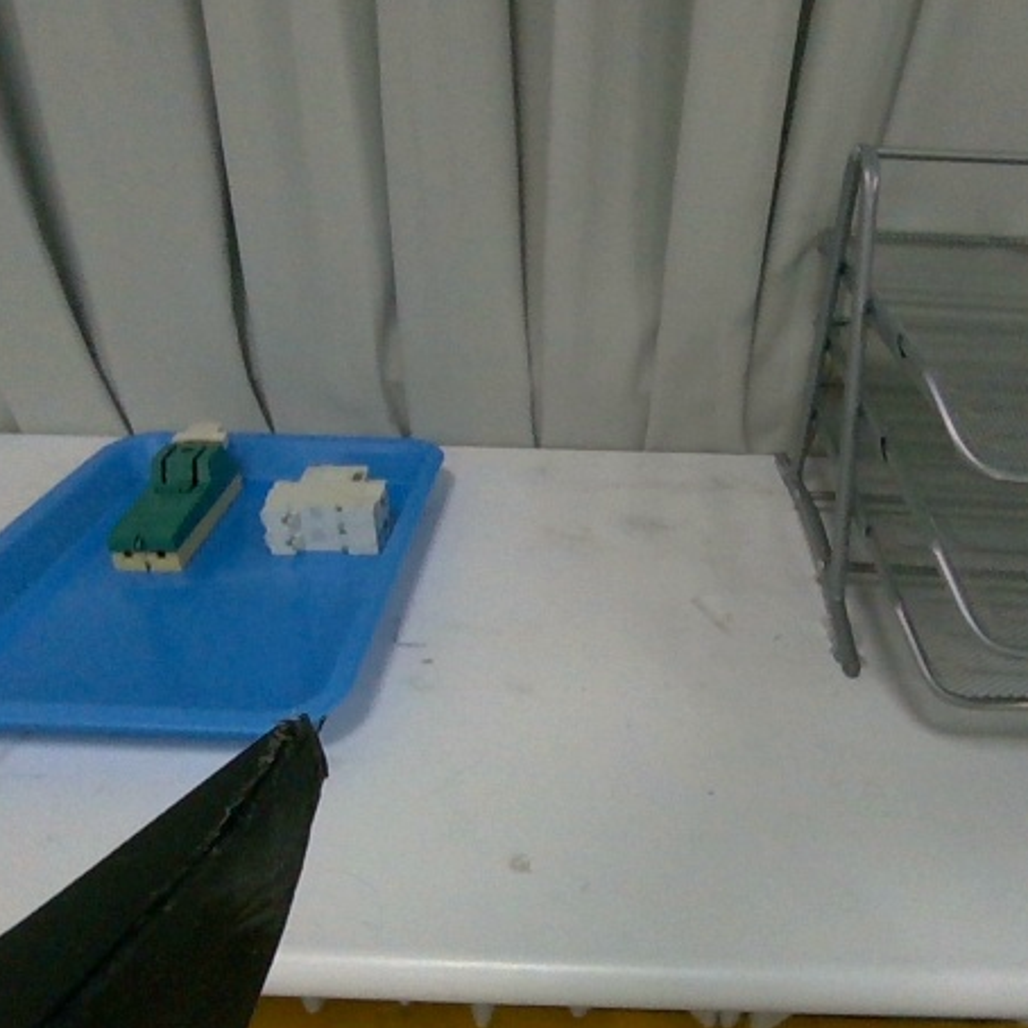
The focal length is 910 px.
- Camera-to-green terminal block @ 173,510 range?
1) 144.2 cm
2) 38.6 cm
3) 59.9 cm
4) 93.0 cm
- 3
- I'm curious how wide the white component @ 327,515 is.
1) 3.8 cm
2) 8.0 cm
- 2
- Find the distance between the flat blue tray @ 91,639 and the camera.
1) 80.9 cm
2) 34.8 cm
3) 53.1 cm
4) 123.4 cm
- 3
